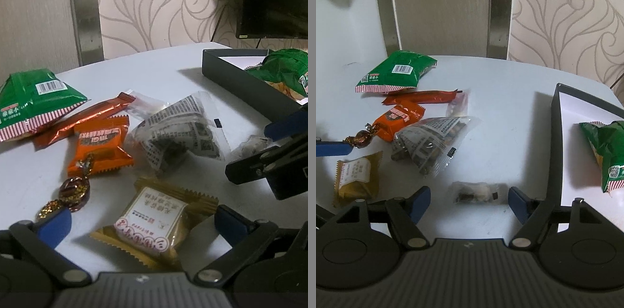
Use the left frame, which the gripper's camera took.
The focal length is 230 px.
For the box located at x=233, y=68 versus the gold packet located at x=158, y=226, the deeper object is the box.
The depth at the spot at x=112, y=11 is 47.7 centimetres.
The depth of the spot at x=262, y=143 is 20.0 centimetres.
Given the spot at x=307, y=294 and the spot at x=225, y=235, the farther one from the lens is the spot at x=225, y=235.
The spot at x=141, y=74 lies at roughly 35.4 centimetres from the camera.
The 3D distance between the gold packet located at x=158, y=226 and the box located at x=233, y=68 comes to 24.5 centimetres.
The spot at x=172, y=41 has a depth from the camera of 61.7 centimetres.
Relative to the camera, the spot at x=50, y=160 sits at a depth of 20.2 centimetres.
